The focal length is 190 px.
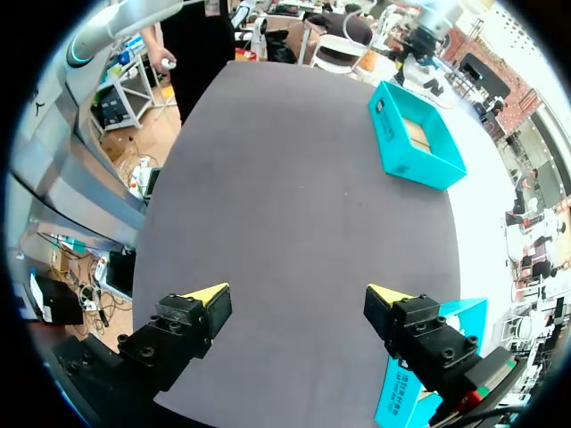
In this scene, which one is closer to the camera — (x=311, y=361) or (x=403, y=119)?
(x=311, y=361)

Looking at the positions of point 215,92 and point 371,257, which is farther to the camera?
point 215,92

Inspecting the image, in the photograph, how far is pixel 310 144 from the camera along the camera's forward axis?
506 millimetres

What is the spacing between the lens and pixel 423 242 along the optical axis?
46.8 cm

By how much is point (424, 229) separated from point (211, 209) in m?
0.592

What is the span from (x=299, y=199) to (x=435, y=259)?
0.456 metres

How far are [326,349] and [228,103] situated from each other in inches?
29.99

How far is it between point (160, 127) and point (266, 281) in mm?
1872

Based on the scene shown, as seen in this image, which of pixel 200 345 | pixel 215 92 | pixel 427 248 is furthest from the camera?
pixel 215 92

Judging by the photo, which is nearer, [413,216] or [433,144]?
[413,216]

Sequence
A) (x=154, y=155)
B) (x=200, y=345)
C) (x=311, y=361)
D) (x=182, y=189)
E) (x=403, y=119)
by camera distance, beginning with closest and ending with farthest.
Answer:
(x=200, y=345) → (x=311, y=361) → (x=182, y=189) → (x=403, y=119) → (x=154, y=155)

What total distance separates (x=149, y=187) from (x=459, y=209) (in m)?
1.480

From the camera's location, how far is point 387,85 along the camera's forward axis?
1.739 feet

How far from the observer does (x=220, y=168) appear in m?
0.435

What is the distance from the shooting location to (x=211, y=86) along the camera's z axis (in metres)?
0.545

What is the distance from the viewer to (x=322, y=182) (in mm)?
469

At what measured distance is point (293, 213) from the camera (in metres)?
0.428

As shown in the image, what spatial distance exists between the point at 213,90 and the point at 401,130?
66.6 cm

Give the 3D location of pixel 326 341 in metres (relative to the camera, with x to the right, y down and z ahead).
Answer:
(0.062, 0.269, 0.345)

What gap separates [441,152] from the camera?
1.828 ft

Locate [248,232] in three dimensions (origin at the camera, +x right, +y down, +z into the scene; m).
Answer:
(-0.109, 0.029, 0.397)

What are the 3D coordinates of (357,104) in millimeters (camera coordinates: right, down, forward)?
(235, -459, 626)

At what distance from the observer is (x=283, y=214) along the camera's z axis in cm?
42.3
